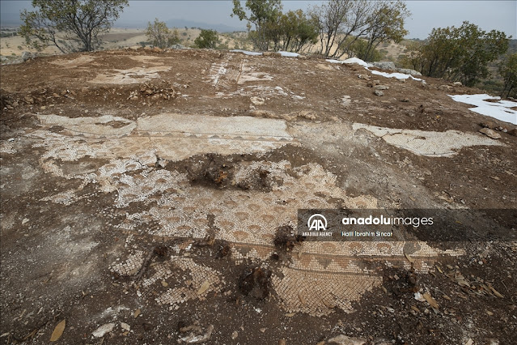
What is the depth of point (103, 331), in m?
2.240
